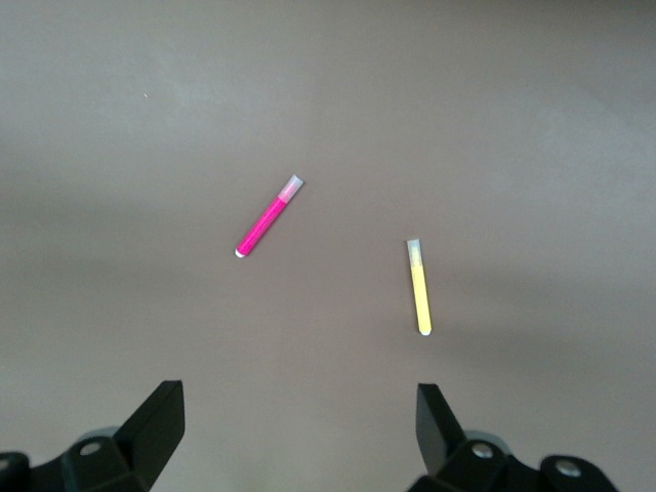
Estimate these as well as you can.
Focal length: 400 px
Relative to the gripper in the camera image, which side does the magenta-pink pen seen at 281,200 leave unoccupied, left or right?
=> Right
If the image were rotated 180 degrees in its own plane, which side of the yellow pen seen at 413,243 would the magenta-pink pen seen at 281,200 be on, right or left?
=> Right
